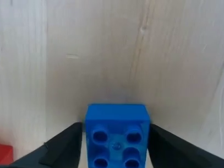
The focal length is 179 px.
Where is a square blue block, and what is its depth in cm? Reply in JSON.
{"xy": [116, 138], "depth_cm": 8.8}
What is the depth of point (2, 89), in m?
0.104
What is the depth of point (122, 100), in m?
0.100
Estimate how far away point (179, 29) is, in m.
0.084
